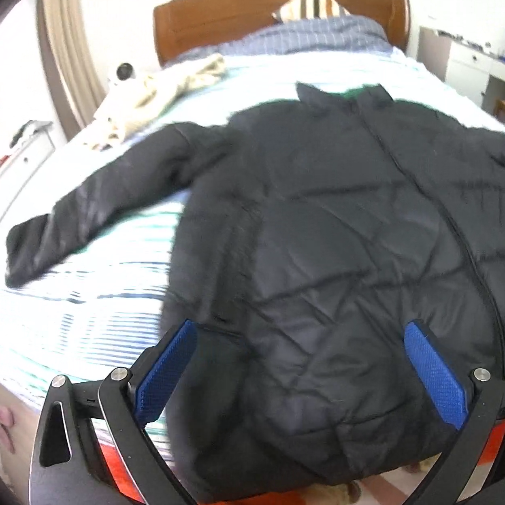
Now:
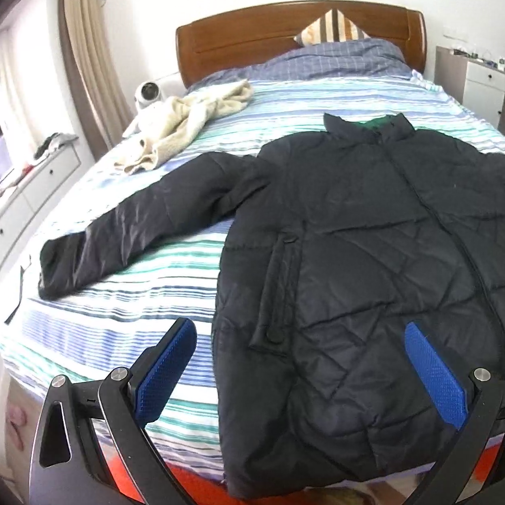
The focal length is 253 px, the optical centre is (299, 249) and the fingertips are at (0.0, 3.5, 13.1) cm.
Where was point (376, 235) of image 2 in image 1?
[347, 199]
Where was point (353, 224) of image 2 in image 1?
[321, 187]
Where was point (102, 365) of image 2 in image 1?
[59, 352]
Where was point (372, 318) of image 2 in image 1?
[340, 291]
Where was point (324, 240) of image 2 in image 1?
[288, 205]
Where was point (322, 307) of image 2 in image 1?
[282, 278]
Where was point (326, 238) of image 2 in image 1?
[289, 203]
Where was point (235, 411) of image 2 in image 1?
[180, 401]
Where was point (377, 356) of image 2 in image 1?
[347, 337]
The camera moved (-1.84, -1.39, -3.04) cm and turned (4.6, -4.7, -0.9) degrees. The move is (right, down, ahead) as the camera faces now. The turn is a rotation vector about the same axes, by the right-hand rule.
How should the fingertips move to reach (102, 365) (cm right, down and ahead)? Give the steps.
Same point in image 1: (59, 352)
Lens distortion: too large to triangulate
Estimated depth: about 19.9 cm
Right of the camera: about -22.6 cm
Down from the camera: about 13.3 cm
From the fingertips = (right, down, depth) - fingertips = (-22.6, 13.3, 19.9) - (0.0, 3.5, 13.1) = (-22.6, 9.8, 6.8) cm
If I closed now, would that point be between the fingertips? no
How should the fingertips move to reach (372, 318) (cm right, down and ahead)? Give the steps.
Same point in image 1: (340, 291)
Lens distortion: too large to triangulate
Estimated depth: about 20.4 cm
Right of the camera: about 6.2 cm
Down from the camera: about 5.9 cm
From the fingertips = (right, down, depth) - fingertips = (6.2, 5.9, 20.4) - (0.0, 3.5, 13.1) = (6.2, 2.4, 7.3) cm
If I closed now, would that point be between the fingertips? no
